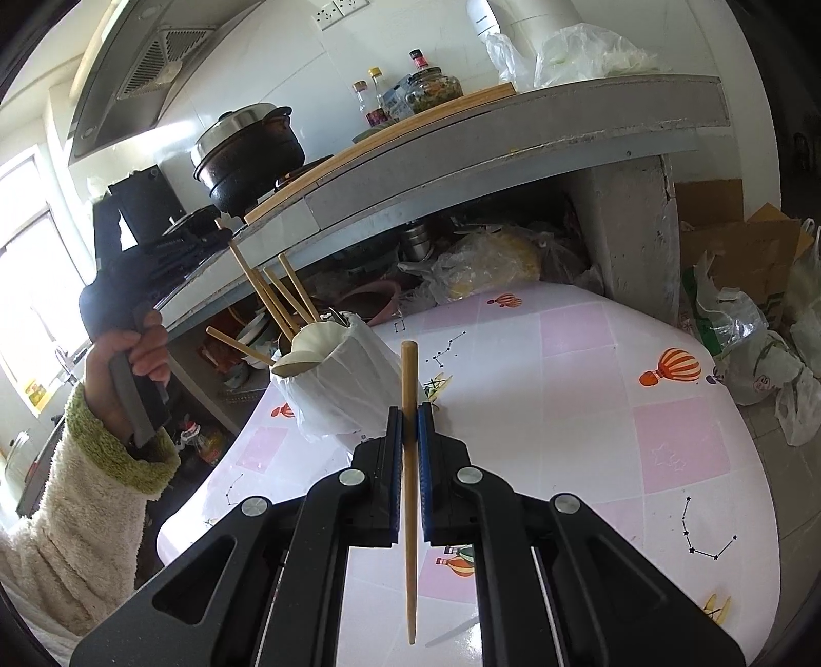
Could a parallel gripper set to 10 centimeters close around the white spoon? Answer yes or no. yes
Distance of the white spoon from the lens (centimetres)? The camera is 27.4 centimeters from the white spoon.
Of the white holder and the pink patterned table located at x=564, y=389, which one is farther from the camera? The pink patterned table sits farther back.
